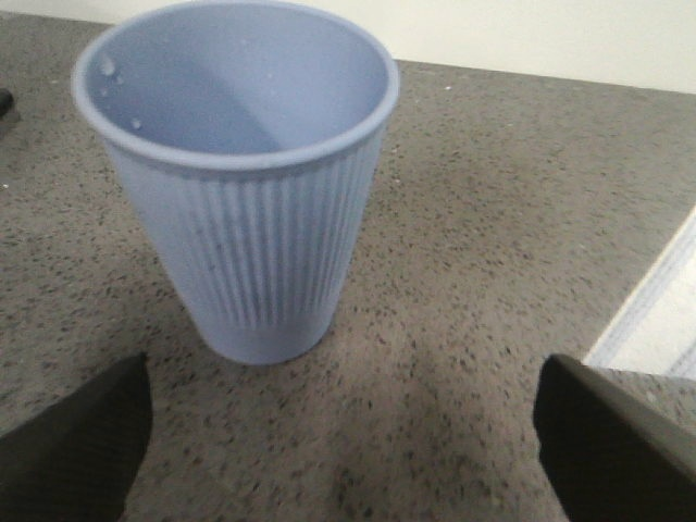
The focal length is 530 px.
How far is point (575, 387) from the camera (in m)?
0.10
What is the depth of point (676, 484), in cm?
6.8
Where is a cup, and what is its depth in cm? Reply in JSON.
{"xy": [237, 113], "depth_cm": 18.4}
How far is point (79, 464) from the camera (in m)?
0.07
